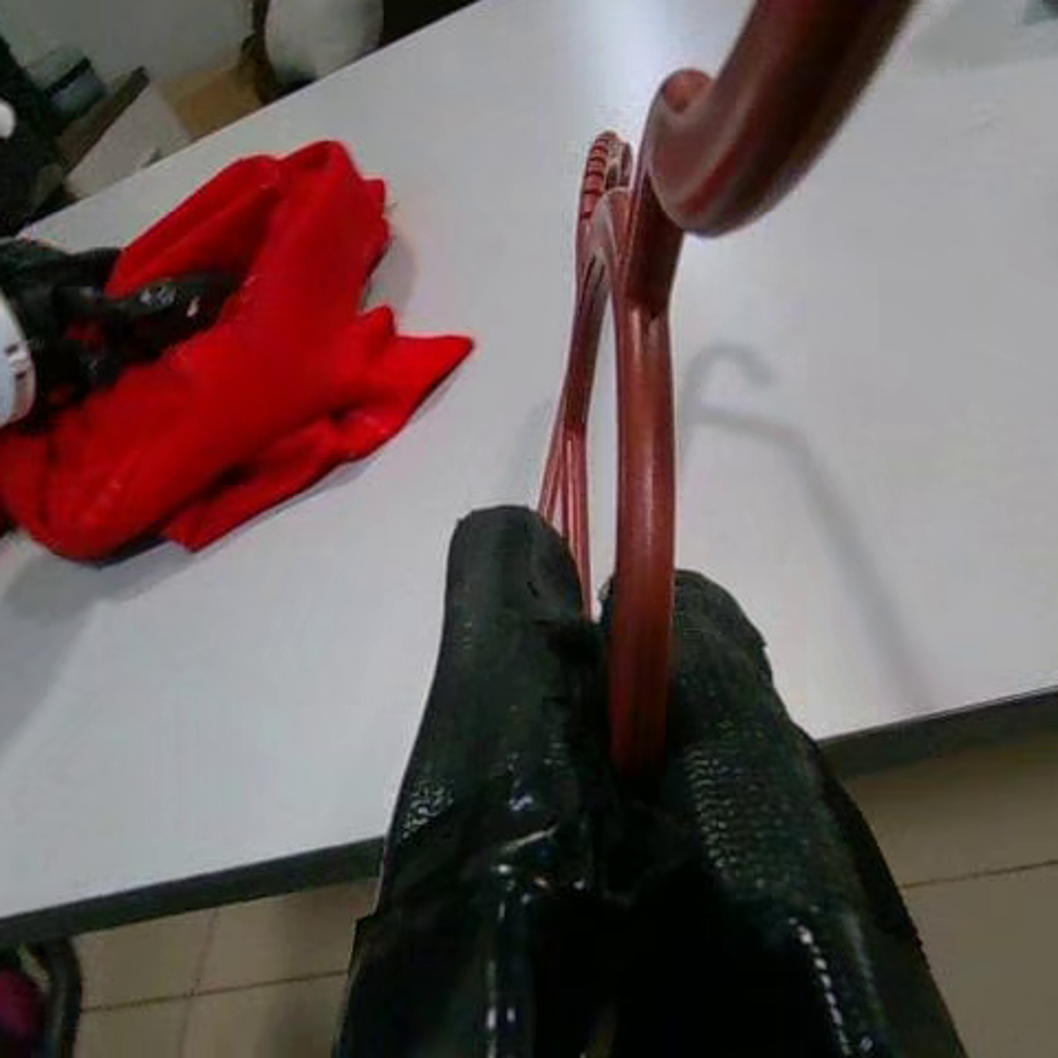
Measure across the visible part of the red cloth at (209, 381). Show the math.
Real size: about 19.3 cm
Opposite edges: (26, 528), (387, 239)
Size in the image = sqrt((387 - 26)^2 + (528 - 239)^2) = 462 px
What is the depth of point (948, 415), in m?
0.203
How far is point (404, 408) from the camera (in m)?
0.305
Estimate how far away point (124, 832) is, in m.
0.229
